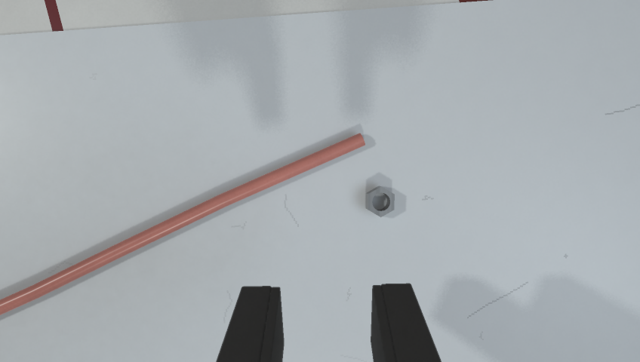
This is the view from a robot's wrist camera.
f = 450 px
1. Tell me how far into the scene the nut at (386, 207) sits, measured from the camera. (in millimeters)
Its depth is about 164 mm.
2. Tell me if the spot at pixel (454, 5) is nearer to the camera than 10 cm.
no
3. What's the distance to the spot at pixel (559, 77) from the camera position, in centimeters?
The depth is 17.0 cm.
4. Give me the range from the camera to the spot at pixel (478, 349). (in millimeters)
Roughly 172 mm from the viewpoint.
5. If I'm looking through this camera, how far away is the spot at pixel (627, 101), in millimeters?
173 mm or so.
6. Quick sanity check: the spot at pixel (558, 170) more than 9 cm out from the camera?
yes
